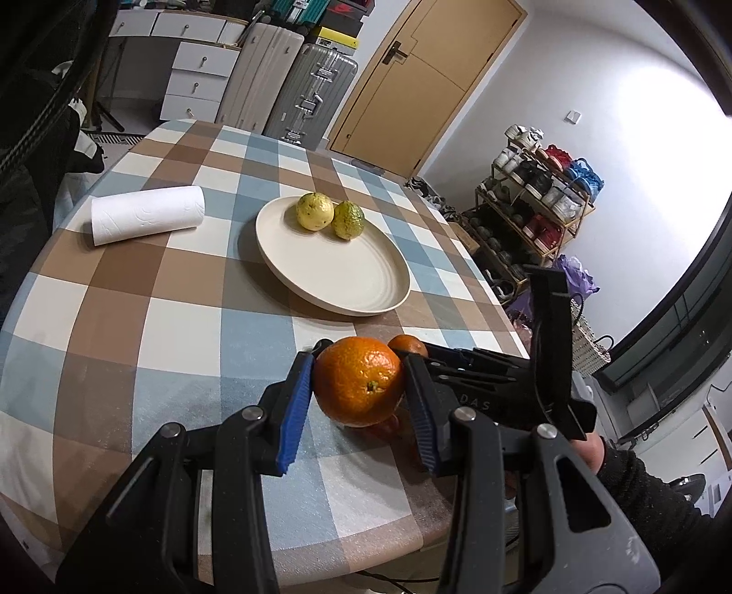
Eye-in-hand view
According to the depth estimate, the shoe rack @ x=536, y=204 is 146.2 cm from the camera.
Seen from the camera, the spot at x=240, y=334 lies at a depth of 22.7 cm.
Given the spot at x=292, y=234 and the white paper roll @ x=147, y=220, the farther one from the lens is the spot at x=292, y=234.
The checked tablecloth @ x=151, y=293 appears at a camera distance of 20.2 cm.
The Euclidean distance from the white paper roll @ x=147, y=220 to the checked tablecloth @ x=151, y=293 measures 7.6 cm.
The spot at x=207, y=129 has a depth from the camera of 46.5 cm.
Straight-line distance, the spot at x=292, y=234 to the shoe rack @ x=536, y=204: 170.6 cm.
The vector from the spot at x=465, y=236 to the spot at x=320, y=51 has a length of 155.3 cm.
